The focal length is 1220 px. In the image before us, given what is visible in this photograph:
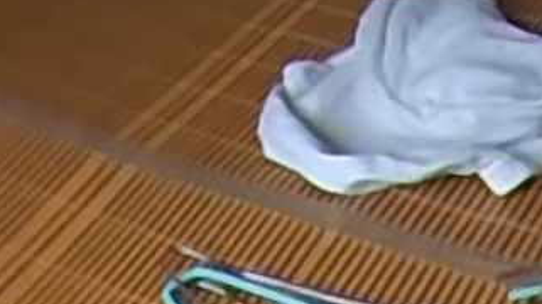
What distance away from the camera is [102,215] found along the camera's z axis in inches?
32.96

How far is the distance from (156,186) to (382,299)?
0.181m

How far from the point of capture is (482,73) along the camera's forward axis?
930 millimetres

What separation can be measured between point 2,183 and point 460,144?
0.326 m

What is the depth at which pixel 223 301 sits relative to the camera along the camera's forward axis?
30.69 inches

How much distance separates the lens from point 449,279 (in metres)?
0.786

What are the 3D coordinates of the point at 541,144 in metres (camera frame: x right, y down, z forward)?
(0.193, -0.006, 0.890)

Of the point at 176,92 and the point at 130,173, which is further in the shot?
the point at 176,92

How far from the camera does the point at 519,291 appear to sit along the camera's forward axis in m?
0.767

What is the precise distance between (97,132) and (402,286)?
27.4 cm

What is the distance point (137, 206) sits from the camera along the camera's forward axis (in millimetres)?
843

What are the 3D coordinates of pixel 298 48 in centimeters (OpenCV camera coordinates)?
(2.3, -8.7, 102.4)

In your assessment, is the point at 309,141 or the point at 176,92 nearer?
the point at 309,141

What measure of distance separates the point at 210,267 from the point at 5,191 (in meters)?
0.171

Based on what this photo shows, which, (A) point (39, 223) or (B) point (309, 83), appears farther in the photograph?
(B) point (309, 83)

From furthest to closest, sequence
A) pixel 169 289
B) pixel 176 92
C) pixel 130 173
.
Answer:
pixel 176 92, pixel 130 173, pixel 169 289

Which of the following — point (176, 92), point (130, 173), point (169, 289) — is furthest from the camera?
point (176, 92)

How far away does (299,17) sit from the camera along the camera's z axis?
3.457ft

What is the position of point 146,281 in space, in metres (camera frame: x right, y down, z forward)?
(-0.082, 0.085, 0.797)

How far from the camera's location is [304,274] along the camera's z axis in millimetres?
814

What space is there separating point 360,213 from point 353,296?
0.086m

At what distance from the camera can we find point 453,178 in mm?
864

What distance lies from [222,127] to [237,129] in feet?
0.041
